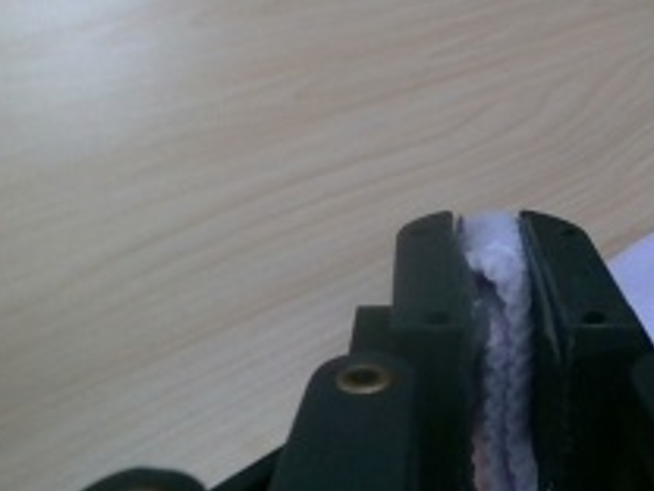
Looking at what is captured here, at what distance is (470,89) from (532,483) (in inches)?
13.27

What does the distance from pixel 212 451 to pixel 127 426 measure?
0.097ft

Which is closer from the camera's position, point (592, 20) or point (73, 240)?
point (73, 240)

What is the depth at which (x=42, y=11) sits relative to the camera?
353mm

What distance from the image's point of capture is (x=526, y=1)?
0.48 metres

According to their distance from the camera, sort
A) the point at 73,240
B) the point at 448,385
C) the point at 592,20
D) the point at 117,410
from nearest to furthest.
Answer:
1. the point at 448,385
2. the point at 117,410
3. the point at 73,240
4. the point at 592,20

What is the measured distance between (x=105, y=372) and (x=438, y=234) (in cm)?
18.7

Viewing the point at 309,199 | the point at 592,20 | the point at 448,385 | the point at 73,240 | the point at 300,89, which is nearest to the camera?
the point at 448,385

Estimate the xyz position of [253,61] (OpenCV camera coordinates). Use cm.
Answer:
(-3.8, -9.8, 36.7)

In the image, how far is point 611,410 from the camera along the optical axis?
0.242ft

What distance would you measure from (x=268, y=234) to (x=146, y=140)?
2.84 inches

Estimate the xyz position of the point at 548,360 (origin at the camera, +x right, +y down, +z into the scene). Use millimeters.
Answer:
(27, 14, 81)

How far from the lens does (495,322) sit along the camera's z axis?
0.09 metres

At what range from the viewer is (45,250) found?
0.28 meters

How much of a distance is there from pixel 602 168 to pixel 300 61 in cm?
18.4

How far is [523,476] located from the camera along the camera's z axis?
0.09 meters

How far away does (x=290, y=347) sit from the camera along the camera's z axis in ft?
0.90

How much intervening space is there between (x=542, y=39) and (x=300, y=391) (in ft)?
1.03

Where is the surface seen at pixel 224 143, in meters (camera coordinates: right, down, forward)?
(-0.047, -0.048, 0.328)

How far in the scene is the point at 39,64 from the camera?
1.089 feet

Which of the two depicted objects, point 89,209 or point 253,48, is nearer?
point 89,209

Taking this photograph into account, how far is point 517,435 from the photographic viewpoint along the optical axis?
3.51 inches

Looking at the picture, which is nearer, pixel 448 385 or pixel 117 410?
pixel 448 385
